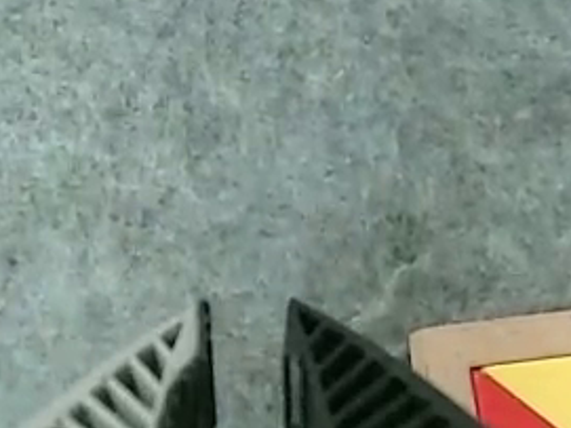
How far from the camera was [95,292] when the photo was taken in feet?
0.68

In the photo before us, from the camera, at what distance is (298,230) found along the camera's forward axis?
8.54 inches

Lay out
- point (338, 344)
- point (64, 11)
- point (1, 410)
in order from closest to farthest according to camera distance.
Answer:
point (338, 344) → point (1, 410) → point (64, 11)

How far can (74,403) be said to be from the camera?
0.351ft

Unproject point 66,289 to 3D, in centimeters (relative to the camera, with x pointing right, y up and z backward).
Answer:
(-4.7, -1.6, -20.7)

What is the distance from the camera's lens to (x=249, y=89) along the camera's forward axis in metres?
0.23

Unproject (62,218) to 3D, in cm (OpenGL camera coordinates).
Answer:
(-4.9, -0.1, -21.2)

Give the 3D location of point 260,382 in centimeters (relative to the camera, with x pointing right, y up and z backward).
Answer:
(-0.5, -3.6, -20.5)

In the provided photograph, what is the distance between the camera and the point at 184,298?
20.9 cm

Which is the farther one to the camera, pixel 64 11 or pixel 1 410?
pixel 64 11

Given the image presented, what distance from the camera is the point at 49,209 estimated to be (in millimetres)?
213

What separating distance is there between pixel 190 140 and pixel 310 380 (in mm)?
114

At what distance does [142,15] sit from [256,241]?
0.205 ft

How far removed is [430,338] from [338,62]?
0.237ft

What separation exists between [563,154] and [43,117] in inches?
4.88

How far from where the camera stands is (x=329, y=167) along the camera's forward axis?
0.22 metres

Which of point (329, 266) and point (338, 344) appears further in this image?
point (329, 266)

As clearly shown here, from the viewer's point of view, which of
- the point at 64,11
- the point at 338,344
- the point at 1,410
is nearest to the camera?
the point at 338,344

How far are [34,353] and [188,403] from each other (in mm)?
98

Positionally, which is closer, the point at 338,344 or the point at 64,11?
the point at 338,344

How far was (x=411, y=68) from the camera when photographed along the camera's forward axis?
0.23 m

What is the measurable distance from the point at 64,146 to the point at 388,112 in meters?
0.08

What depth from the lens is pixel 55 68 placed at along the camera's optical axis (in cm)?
22.4
